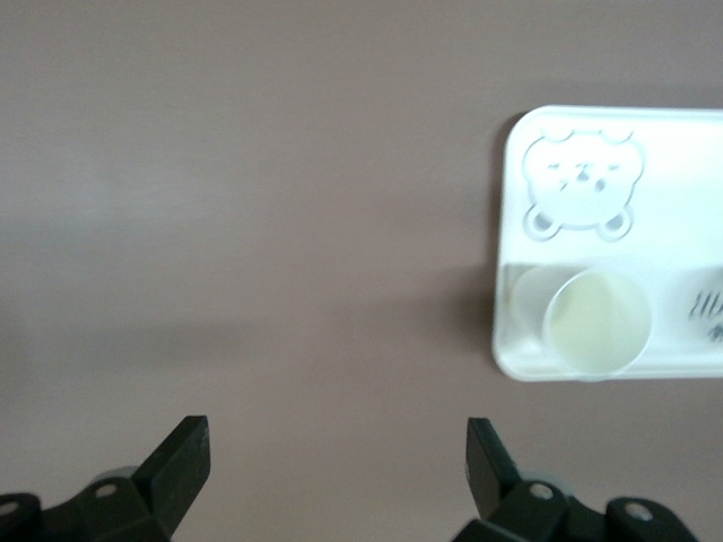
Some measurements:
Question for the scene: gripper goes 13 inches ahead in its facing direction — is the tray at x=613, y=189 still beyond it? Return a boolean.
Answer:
False
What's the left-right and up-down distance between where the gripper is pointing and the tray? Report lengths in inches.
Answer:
right: 8.4, up: 4.6
